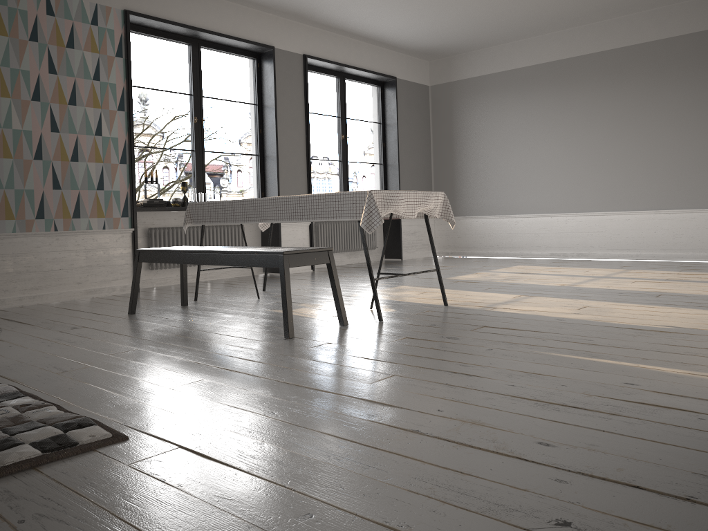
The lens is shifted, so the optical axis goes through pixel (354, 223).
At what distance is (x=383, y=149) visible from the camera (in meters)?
8.85

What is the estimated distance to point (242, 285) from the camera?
19.7ft

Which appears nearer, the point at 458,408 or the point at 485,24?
the point at 458,408

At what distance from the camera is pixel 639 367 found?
2.39m

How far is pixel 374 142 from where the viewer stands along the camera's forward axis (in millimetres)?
9048

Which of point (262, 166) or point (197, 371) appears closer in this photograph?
point (197, 371)

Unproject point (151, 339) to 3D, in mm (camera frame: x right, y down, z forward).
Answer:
(-1095, 629, 3312)

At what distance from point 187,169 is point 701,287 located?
4005cm

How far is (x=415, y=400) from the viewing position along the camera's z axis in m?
2.05

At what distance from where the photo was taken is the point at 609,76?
25.1ft

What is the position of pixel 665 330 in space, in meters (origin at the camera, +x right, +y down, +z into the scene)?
(1.57, 0.54, 3.08)

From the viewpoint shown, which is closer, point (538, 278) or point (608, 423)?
point (608, 423)

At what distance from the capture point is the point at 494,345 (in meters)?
2.88

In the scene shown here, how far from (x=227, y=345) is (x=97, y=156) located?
313 cm

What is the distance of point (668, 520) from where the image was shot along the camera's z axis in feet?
3.97

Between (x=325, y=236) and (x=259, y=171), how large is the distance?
135cm

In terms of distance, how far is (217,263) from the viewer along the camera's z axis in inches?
144

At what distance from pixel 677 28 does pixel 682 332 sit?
5.41m

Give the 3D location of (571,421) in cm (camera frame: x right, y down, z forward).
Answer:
(64, 58, 180)

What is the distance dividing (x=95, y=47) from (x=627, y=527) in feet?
18.3

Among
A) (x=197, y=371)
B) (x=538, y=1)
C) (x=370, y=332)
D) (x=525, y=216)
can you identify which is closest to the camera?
(x=197, y=371)

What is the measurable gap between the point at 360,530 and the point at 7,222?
183 inches

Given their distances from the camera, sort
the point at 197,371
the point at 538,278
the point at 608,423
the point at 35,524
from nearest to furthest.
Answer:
the point at 35,524, the point at 608,423, the point at 197,371, the point at 538,278
